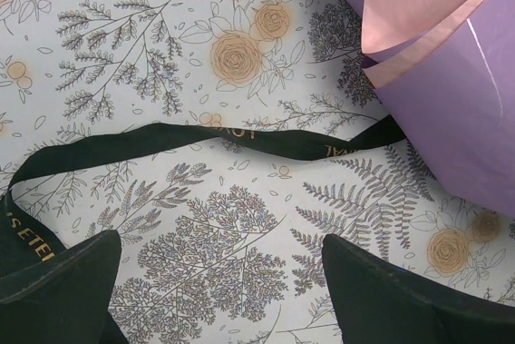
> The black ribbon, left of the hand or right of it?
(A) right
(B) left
B
